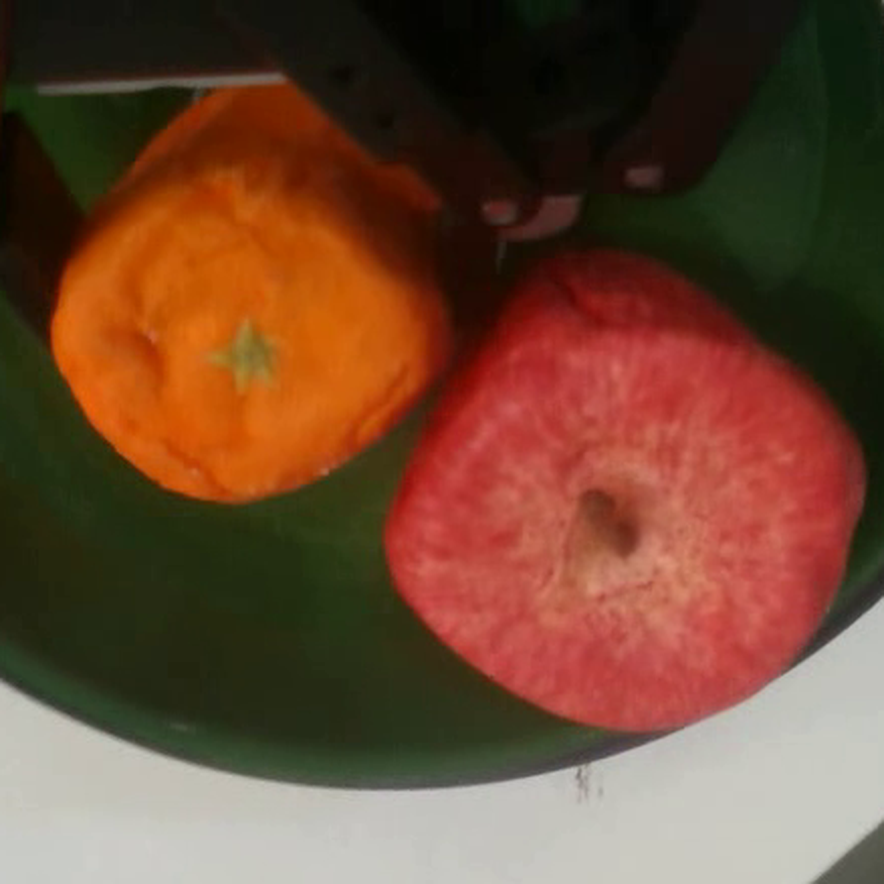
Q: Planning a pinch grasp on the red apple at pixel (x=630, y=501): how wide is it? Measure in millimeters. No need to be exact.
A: 66
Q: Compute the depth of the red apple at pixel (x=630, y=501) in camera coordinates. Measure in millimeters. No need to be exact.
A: 178
